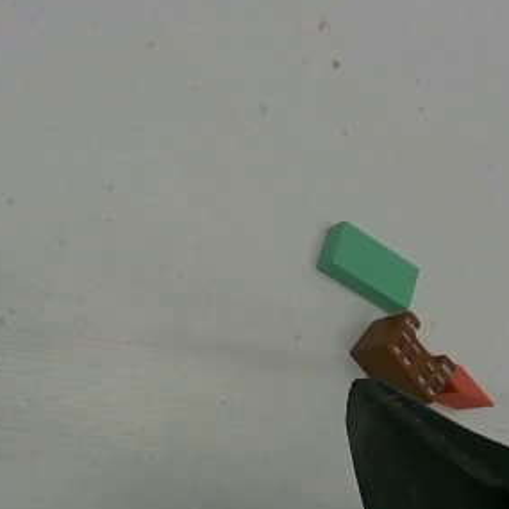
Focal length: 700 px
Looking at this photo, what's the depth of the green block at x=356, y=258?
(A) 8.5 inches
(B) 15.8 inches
B
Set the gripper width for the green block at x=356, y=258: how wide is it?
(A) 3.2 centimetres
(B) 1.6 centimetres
A
